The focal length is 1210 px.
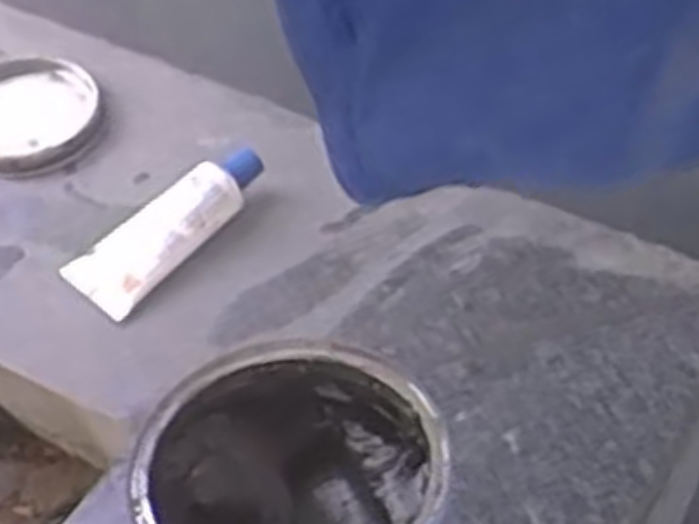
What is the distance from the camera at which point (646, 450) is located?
52.0cm

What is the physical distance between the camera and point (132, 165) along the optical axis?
2.179 feet

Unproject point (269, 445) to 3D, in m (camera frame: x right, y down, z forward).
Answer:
(-0.027, 0.063, 0.415)

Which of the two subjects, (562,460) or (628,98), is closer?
(628,98)

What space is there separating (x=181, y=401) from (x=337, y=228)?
0.23 metres

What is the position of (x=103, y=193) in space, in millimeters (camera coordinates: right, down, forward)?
(-130, -36, 651)

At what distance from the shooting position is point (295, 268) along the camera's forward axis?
610mm

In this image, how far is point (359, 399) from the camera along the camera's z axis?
42.2 centimetres

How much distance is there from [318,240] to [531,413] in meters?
0.15

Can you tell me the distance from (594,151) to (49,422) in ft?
2.05

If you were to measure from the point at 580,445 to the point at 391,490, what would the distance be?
0.15 metres

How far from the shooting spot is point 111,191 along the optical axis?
65.2cm

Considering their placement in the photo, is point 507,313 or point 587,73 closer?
point 587,73

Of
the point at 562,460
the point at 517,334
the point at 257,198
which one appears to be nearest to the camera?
the point at 562,460

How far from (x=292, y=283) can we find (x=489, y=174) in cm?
47.3

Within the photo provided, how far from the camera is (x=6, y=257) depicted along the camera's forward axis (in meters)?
0.62

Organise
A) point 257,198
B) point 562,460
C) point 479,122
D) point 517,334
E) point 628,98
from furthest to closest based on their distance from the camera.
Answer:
point 257,198
point 517,334
point 562,460
point 479,122
point 628,98

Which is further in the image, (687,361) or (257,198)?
(257,198)

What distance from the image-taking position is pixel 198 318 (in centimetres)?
58.8

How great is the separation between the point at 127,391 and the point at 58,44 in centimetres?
26.9

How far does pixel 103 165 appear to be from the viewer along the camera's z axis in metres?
0.67

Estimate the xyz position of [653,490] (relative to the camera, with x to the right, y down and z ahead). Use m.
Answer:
(0.130, 0.097, 0.506)

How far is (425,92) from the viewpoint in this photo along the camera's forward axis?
0.14 m
